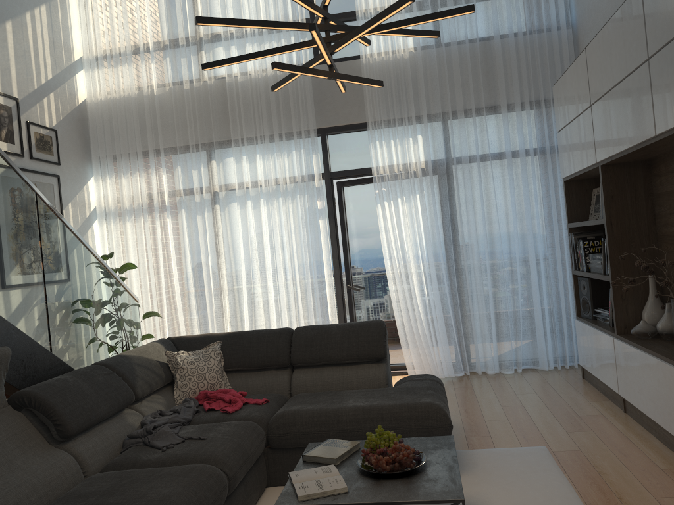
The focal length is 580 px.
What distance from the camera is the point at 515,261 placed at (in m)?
5.30

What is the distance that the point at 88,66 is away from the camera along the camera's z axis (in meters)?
5.85

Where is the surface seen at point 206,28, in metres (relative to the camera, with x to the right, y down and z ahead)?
(-1.28, -2.19, 5.71)

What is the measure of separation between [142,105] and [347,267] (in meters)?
2.65

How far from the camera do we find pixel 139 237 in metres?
5.78

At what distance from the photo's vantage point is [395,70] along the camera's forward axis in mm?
5445

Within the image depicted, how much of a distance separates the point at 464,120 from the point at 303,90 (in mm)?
1567

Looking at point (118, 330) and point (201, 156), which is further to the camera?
point (201, 156)

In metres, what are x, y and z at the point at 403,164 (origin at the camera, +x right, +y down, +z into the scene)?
(0.61, -0.82, 5.40)

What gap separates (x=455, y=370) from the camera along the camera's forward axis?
5.33 m

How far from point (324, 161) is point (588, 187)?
7.92 feet

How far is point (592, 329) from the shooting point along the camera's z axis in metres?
4.43

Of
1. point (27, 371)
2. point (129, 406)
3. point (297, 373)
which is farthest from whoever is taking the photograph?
point (297, 373)

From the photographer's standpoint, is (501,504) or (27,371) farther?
(27,371)

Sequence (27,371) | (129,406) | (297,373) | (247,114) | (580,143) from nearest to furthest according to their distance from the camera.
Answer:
1. (27,371)
2. (129,406)
3. (297,373)
4. (580,143)
5. (247,114)

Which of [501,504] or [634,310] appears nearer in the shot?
[501,504]

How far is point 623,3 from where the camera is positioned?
3.20 m

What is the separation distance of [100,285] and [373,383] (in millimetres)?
1889

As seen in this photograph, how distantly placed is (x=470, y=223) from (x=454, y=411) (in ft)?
5.91

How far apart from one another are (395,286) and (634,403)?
2230mm

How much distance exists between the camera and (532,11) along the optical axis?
5.25 meters

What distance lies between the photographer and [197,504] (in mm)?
2222

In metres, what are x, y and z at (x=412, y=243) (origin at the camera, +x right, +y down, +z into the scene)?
(0.70, -0.08, 5.39)
